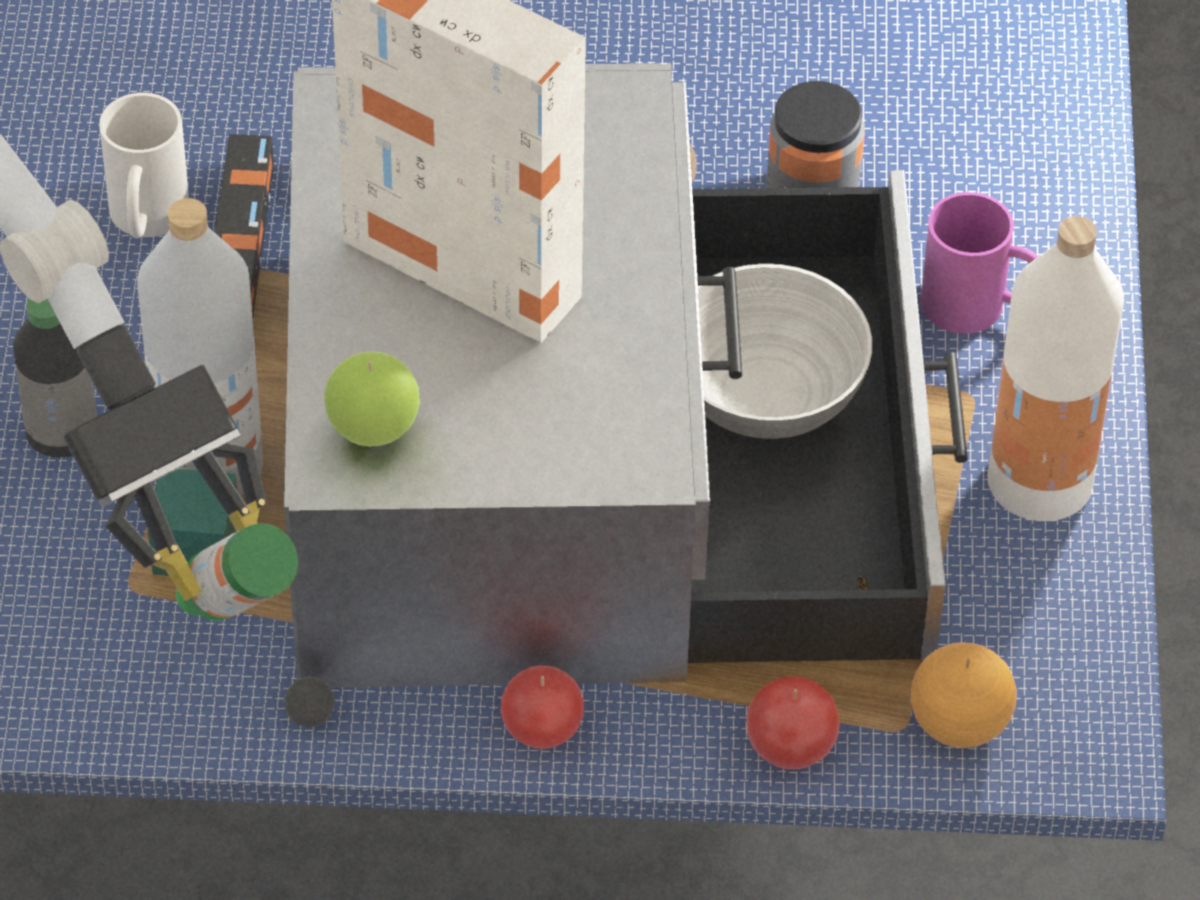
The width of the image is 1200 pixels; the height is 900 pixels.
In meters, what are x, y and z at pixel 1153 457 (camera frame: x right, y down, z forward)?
(0.602, 0.008, 4.677)

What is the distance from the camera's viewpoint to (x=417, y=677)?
3422 mm

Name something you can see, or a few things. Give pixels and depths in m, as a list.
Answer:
- bottle (241,572): 3.078 m

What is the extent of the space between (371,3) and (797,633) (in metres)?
0.622

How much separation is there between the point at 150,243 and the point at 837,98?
60.7 cm

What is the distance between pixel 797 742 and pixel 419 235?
0.492 metres

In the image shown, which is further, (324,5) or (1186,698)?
(1186,698)

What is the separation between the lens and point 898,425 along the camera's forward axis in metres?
3.516

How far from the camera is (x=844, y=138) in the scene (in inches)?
144.00

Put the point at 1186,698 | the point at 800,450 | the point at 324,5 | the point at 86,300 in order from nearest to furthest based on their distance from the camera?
the point at 86,300 < the point at 800,450 < the point at 324,5 < the point at 1186,698

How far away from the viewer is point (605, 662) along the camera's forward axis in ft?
11.198

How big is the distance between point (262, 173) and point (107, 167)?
0.135 metres

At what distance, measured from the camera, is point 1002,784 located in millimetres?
3380

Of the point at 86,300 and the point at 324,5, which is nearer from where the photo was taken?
the point at 86,300

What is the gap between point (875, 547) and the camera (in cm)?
351.2

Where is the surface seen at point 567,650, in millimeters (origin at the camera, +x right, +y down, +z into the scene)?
(-26, 159, 3399)

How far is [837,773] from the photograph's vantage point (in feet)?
11.103

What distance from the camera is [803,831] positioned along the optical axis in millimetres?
4366
